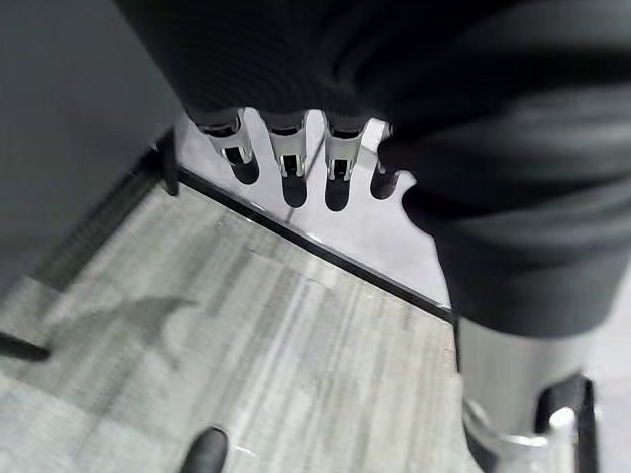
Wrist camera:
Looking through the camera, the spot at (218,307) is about 624 mm away.
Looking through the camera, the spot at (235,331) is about 612 mm away.
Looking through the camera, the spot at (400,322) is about 759 mm away.
